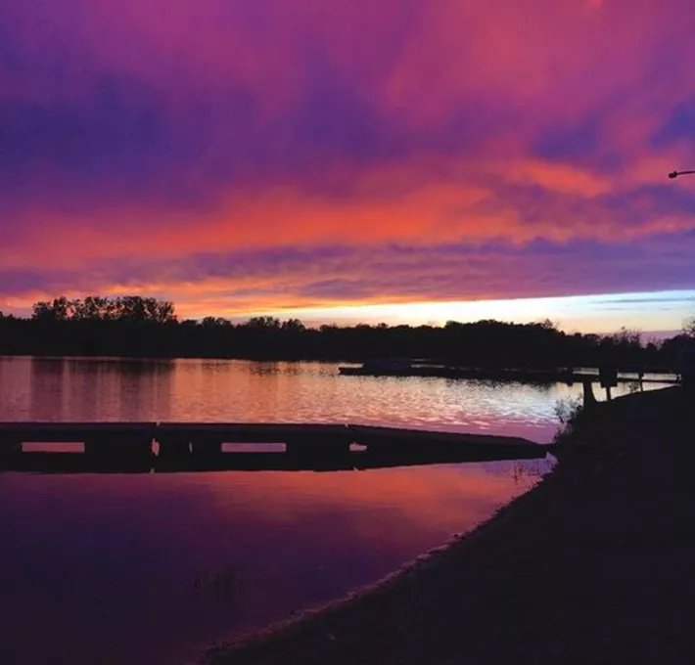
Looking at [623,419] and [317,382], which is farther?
[317,382]

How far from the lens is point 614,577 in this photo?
8141 millimetres

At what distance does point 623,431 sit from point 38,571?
681 inches

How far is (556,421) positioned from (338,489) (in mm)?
22267

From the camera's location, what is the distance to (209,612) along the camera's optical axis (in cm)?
923

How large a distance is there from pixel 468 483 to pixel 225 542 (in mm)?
8626

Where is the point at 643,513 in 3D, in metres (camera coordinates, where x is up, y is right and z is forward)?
(-2.72, 4.43, 11.14)

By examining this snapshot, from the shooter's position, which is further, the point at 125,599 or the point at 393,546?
the point at 393,546

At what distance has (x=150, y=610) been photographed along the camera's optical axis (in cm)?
930

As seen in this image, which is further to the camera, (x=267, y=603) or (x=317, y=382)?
(x=317, y=382)

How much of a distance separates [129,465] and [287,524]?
10.6 metres

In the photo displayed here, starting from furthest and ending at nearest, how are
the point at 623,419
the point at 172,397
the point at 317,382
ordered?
the point at 317,382, the point at 172,397, the point at 623,419

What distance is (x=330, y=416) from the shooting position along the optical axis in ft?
132

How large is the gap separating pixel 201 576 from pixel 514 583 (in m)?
4.76

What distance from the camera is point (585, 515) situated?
458 inches

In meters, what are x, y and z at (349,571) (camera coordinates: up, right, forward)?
(-3.64, 0.04, 11.30)

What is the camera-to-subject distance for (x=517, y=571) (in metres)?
8.82

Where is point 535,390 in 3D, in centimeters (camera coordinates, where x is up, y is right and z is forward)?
(-549, 1776, 7012)

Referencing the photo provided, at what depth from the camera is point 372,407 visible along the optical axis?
156ft

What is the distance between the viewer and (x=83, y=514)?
15477 mm

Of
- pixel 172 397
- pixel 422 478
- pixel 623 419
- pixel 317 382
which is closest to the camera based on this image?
pixel 422 478

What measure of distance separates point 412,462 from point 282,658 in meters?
17.6

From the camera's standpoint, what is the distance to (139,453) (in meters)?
24.4
